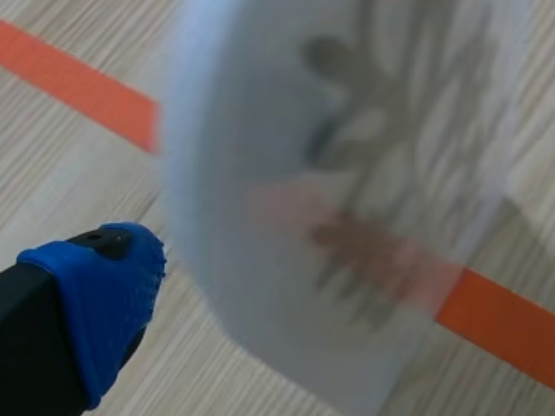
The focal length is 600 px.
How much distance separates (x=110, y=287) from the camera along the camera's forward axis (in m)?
0.10

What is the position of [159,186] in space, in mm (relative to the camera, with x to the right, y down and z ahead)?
(-44, -8, 227)

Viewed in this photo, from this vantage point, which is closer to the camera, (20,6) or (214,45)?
(214,45)

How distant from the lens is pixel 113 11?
0.890 feet

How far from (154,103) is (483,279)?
0.475 ft

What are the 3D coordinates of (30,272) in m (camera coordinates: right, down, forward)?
(-0.037, 0.010, 0.091)

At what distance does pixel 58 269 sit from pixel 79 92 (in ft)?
0.60

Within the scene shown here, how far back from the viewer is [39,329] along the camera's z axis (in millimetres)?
88

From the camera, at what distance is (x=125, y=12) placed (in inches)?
10.58

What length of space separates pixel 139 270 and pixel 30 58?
0.20 m

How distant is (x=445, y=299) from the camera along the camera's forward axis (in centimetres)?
17.7

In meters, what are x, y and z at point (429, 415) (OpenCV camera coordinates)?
(0.044, 0.060, 0.168)

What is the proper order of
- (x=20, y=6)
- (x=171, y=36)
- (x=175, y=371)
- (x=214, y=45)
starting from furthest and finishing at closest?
(x=20, y=6), (x=171, y=36), (x=175, y=371), (x=214, y=45)

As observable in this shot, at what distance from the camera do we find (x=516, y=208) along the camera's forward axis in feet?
0.60

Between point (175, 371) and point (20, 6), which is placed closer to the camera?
point (175, 371)

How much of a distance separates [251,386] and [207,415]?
17 mm

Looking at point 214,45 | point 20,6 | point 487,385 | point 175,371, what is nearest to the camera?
point 214,45

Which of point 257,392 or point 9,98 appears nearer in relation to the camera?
point 257,392

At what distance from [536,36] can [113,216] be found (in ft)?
0.55

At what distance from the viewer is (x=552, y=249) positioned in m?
0.17

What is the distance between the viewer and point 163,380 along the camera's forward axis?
196mm

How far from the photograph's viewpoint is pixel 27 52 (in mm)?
276
